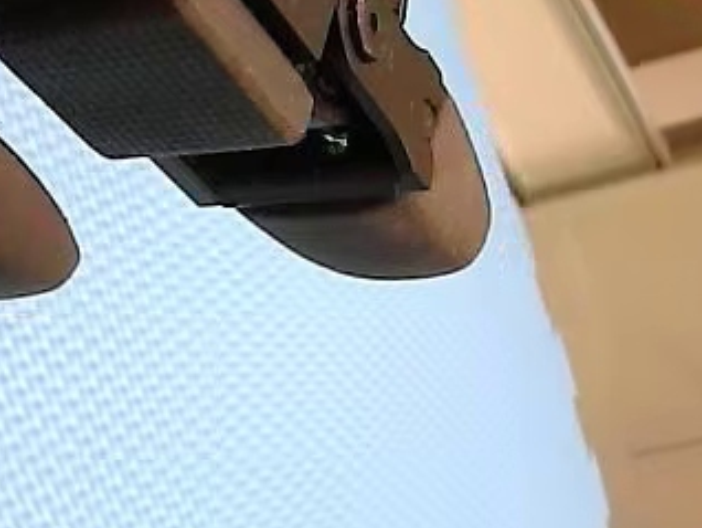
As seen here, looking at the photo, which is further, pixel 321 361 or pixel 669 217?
pixel 669 217

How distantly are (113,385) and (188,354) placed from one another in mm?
34

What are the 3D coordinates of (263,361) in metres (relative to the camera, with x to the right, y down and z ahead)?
(-0.021, 0.024, 0.362)

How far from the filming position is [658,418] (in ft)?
8.352

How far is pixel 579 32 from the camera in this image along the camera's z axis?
232.5 centimetres

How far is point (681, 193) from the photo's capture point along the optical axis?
2476mm

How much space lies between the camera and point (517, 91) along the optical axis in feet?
8.020

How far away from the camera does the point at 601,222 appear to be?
2.535 meters

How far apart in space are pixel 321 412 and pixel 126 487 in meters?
0.102

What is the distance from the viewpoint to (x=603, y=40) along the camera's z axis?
91.81 inches

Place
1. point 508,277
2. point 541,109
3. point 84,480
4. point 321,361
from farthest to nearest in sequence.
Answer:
point 541,109
point 508,277
point 321,361
point 84,480

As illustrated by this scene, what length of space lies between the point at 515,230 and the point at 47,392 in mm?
358

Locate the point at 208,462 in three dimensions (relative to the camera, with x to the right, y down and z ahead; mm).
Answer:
(-31, 43, 322)

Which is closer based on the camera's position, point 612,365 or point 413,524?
point 413,524

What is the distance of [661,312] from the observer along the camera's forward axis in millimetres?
2516

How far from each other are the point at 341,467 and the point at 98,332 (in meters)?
0.109

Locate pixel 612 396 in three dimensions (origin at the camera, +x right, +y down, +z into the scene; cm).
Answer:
(46.4, 22.9, 257.3)

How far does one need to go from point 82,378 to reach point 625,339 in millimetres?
2327

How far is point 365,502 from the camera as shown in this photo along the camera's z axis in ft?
1.291

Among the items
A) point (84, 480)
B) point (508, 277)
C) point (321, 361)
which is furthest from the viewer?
point (508, 277)

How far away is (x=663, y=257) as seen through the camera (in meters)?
2.501

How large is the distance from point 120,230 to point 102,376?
0.038 m
